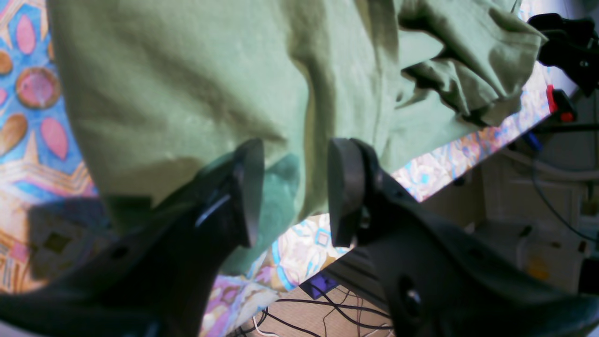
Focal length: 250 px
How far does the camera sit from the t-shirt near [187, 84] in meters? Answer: ~0.111 meters.
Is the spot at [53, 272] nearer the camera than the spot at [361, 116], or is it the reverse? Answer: The spot at [53, 272].
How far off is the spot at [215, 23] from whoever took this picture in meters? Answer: ~0.112 meters.
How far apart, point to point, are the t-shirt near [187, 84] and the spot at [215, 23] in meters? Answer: ~0.030 meters.
